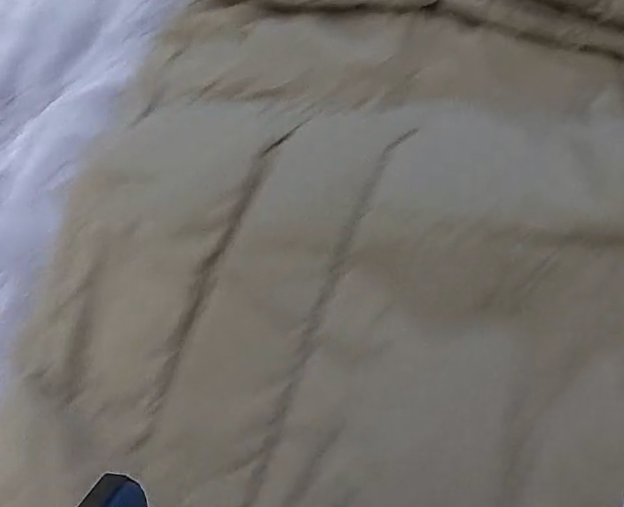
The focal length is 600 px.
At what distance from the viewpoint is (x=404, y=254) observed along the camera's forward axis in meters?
0.177

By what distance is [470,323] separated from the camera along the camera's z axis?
0.166 metres

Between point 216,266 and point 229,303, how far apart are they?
0.042 feet

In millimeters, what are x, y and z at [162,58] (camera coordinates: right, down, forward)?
(-66, -85, 247)

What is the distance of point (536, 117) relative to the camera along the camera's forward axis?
204 mm

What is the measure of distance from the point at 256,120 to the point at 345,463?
0.123m

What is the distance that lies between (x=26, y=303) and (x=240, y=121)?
110mm

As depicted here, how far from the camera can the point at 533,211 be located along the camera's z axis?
181 mm

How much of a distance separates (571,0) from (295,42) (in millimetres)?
115

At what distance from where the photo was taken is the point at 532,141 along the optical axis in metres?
0.197

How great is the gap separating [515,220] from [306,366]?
78 millimetres

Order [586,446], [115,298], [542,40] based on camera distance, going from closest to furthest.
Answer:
[586,446]
[115,298]
[542,40]

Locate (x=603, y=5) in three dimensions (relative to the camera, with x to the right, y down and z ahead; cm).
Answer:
(11.8, -10.7, 21.6)

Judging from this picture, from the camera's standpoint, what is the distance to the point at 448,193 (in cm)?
18.7

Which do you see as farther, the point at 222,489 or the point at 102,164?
the point at 102,164

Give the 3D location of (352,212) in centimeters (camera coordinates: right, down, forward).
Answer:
(1.3, -1.3, 18.6)

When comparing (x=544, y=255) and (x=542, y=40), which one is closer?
(x=544, y=255)

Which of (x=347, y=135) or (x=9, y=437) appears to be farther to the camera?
(x=347, y=135)

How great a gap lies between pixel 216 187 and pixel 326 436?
88mm

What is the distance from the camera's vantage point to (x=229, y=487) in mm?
152

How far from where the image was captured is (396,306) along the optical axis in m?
0.170

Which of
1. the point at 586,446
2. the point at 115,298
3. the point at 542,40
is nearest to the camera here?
the point at 586,446

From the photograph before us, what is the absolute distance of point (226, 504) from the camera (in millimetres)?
150
